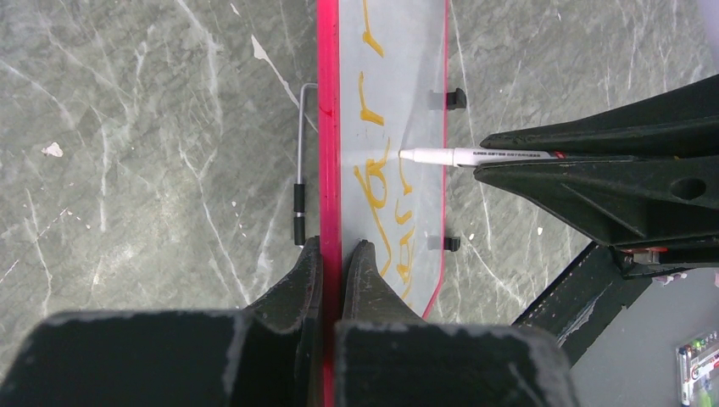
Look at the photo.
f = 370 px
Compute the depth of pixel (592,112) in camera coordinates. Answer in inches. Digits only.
18.8
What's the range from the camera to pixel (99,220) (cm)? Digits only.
28.9
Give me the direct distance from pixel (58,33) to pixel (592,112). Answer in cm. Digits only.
57.2
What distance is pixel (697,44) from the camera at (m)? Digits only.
0.546
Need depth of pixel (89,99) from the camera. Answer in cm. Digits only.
27.9
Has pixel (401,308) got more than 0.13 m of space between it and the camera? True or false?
false
